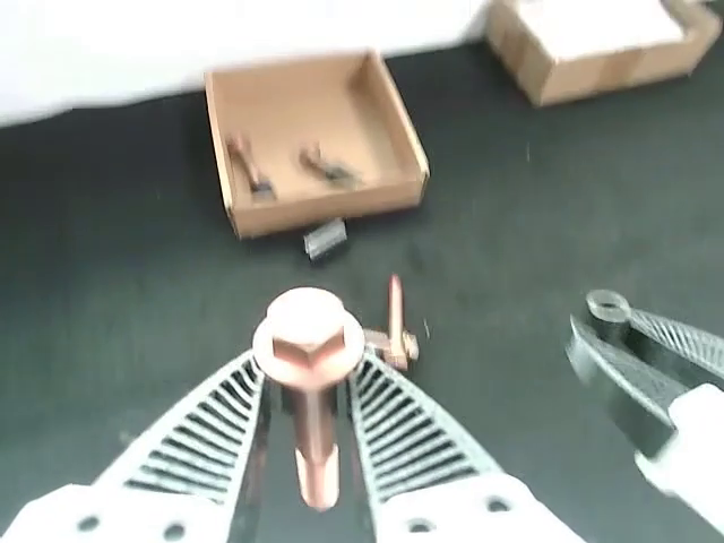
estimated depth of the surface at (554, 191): 483 mm
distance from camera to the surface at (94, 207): 490 mm
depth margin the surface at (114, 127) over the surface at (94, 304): 146 mm
